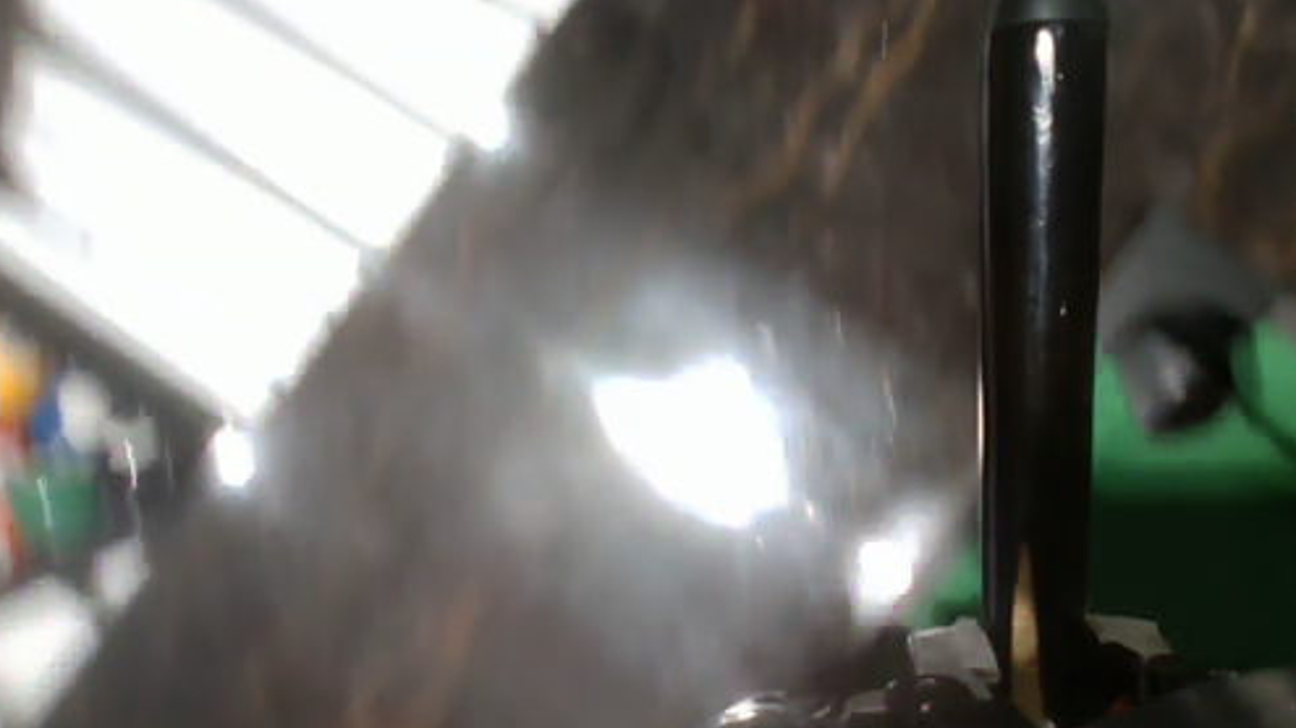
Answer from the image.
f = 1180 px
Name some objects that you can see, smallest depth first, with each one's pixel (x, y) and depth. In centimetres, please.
1. small black object: [1176, 365], 33.0 cm
2. green bottle: [56, 504], 34.1 cm

